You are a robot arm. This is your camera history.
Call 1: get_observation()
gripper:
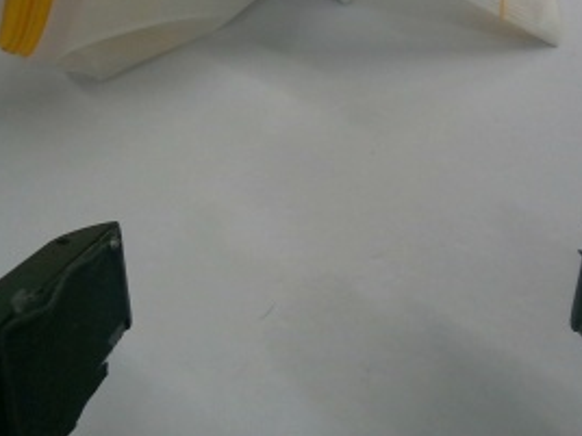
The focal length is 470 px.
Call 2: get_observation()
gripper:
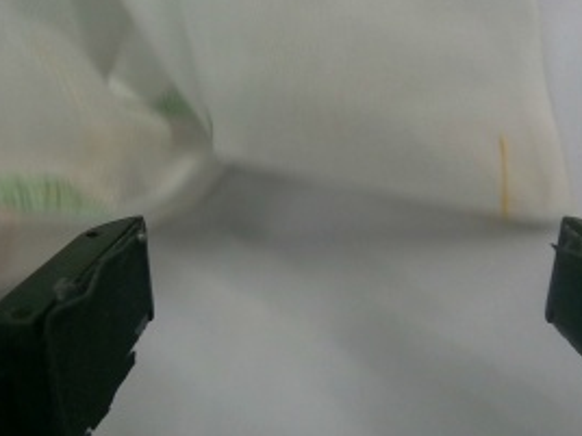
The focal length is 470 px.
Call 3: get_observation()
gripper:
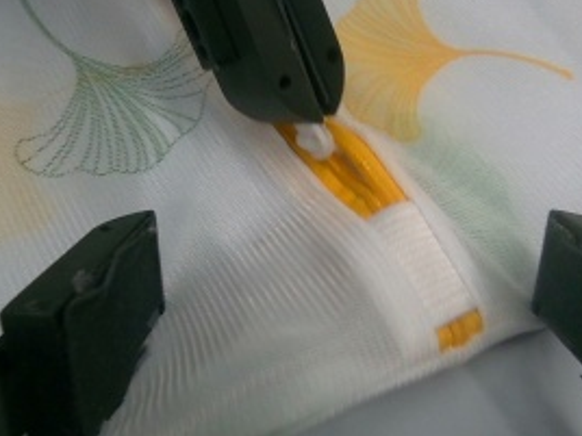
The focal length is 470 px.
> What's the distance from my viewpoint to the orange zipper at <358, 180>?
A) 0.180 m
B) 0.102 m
B) 0.102 m
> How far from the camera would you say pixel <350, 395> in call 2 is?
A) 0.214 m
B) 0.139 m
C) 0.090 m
B) 0.139 m
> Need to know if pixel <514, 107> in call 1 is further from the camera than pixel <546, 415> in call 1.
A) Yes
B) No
A) Yes
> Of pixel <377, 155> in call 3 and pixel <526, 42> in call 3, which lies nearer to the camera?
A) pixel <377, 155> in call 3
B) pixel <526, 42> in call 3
A) pixel <377, 155> in call 3
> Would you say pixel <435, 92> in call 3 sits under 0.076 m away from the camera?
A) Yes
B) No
B) No
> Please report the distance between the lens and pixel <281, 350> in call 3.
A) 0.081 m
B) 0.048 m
A) 0.081 m
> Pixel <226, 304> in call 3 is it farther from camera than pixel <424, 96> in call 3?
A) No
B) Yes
A) No
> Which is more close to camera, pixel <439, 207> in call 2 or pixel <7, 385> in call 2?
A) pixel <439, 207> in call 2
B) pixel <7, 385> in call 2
B) pixel <7, 385> in call 2
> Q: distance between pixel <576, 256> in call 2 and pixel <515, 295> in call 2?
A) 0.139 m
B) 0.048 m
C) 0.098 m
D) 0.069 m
D) 0.069 m
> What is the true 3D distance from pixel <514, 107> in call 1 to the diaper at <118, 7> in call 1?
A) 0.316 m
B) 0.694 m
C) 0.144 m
C) 0.144 m
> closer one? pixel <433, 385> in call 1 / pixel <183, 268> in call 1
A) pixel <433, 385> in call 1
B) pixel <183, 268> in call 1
A) pixel <433, 385> in call 1
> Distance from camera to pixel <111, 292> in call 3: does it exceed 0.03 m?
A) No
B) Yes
B) Yes
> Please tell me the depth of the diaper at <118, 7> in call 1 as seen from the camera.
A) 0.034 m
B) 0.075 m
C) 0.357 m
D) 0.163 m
D) 0.163 m
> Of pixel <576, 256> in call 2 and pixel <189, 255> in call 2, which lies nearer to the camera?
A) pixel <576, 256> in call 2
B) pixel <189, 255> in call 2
A) pixel <576, 256> in call 2
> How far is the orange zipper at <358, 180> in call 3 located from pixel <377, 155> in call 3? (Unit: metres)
0.007 m
